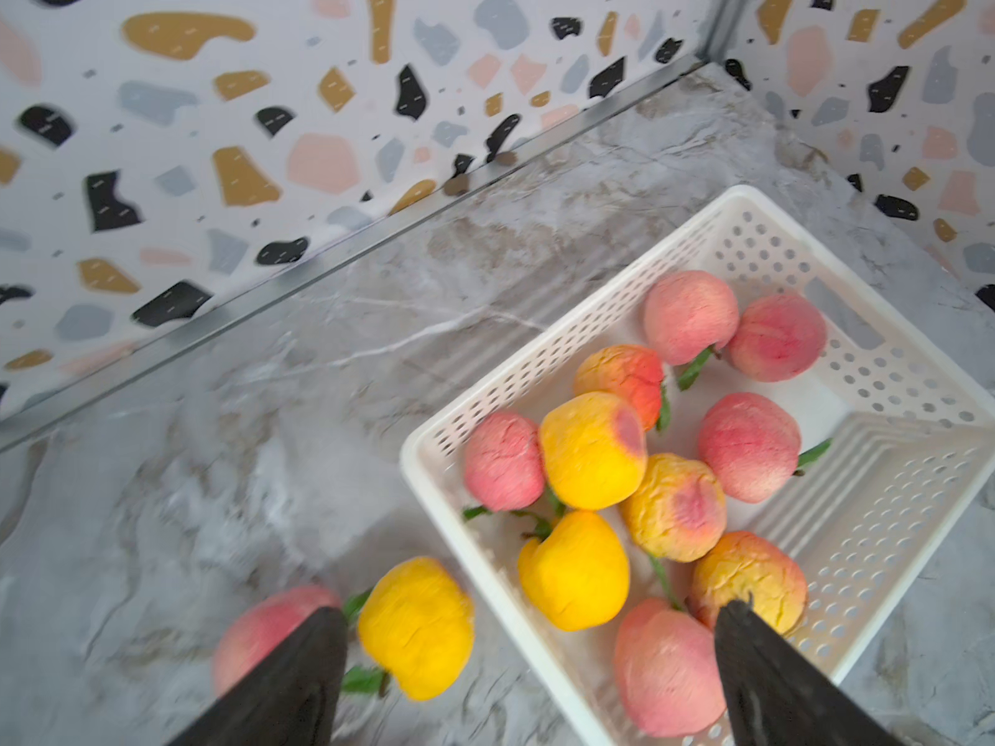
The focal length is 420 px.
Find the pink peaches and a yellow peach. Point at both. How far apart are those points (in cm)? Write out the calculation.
Pink peaches: pixel (264, 629), depth ≈ 23.2 cm
Yellow peach: pixel (416, 636), depth ≈ 23.9 cm
Difference across the image ≈ 8.3 cm
Depth difference = 23.9 − 23.2 = 0.7 cm
Distance = √(difference across the image² + depth difference²) = √(8.3² + 0.7²) = 8.3 cm
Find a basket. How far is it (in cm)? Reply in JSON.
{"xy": [741, 201], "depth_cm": 33.6}
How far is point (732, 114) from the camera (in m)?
0.481
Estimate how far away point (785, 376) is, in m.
0.330
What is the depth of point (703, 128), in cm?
47.1
